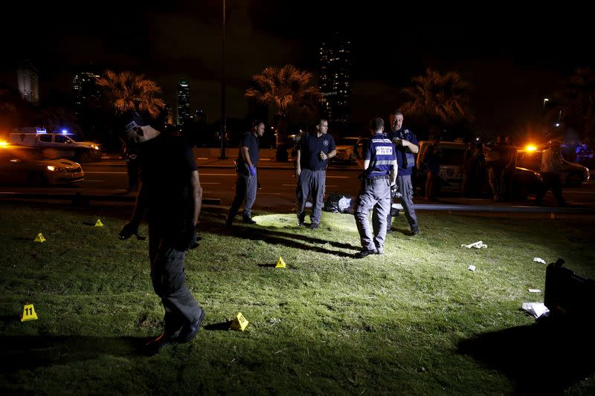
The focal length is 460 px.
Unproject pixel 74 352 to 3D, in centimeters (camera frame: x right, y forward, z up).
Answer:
(-174, 361, -121)

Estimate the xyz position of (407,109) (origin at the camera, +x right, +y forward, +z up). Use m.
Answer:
(7.80, 32.97, 6.30)

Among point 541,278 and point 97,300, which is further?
point 541,278

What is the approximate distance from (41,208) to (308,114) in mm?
26155

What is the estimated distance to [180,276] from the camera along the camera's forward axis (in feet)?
12.2

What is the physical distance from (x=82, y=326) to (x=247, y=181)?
4.71 m

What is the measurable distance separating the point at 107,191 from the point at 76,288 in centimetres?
950

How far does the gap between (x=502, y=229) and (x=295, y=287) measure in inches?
223

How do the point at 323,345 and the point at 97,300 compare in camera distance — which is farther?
the point at 97,300

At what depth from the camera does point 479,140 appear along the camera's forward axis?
14602 millimetres

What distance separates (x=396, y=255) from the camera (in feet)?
22.6

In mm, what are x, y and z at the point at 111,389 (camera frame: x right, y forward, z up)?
(-1260, 3135, -1298)

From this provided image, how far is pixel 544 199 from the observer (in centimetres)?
1466

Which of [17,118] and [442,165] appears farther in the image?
[17,118]

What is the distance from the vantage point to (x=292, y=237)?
7.82 meters

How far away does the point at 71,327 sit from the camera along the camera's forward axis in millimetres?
4031

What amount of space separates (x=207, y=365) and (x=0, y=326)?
1970 mm

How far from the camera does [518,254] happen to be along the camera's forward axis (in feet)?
23.8

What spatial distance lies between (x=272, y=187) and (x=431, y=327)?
1235 cm

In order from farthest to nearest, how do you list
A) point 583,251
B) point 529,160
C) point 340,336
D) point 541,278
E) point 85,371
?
point 529,160, point 583,251, point 541,278, point 340,336, point 85,371

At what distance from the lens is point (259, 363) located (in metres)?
3.54

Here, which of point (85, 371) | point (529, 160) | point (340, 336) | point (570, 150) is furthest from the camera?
point (570, 150)

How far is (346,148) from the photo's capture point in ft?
88.8
